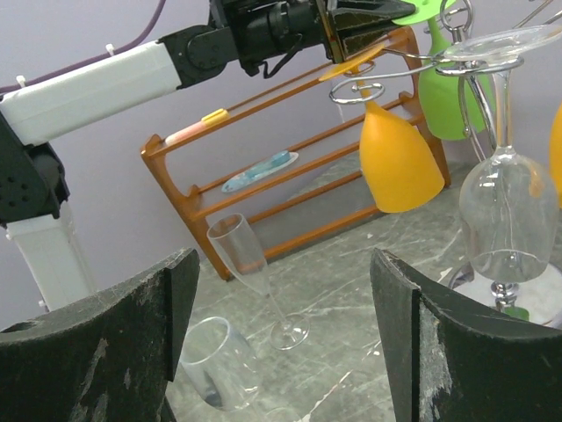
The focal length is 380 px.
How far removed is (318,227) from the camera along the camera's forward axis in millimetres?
778

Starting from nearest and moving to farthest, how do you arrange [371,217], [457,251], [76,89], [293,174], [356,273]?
[76,89] → [457,251] → [356,273] → [293,174] → [371,217]

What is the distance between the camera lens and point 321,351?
0.533 m

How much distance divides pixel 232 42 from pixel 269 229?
49.1 centimetres

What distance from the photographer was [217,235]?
1.660 ft

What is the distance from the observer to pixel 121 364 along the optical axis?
8.8 centimetres

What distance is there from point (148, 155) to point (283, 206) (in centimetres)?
35.4

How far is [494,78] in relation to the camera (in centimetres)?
24.3

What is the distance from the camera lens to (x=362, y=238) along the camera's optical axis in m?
0.708

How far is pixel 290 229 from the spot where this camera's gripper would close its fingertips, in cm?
67.1

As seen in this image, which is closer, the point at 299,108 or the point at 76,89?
the point at 76,89

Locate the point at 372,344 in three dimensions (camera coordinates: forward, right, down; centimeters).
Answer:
(50.6, 12.3, 17.8)

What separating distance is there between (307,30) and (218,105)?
0.478 metres

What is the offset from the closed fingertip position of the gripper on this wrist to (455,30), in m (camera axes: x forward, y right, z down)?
(0.168, 0.148, -0.173)

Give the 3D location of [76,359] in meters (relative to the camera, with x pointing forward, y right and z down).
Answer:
(0.071, -0.037, 0.027)

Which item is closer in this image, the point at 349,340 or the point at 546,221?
the point at 546,221

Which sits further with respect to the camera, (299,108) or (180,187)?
(299,108)

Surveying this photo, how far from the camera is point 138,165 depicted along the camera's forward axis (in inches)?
31.94

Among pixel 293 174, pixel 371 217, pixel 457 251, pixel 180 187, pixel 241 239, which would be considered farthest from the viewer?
pixel 180 187

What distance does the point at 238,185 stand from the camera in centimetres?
75.5

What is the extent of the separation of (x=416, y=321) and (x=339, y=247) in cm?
63.3

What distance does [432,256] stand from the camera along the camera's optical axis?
23.28 inches

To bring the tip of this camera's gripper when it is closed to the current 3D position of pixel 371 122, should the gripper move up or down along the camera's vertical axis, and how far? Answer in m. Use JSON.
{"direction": "up", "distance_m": 0.116}

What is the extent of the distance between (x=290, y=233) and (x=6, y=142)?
518 millimetres

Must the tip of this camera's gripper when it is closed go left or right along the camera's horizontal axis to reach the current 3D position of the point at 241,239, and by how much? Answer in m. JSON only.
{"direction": "left", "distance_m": 0.051}

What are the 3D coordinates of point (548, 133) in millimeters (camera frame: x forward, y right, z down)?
(606, 444, -129)

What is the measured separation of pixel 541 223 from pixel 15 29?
84.2cm
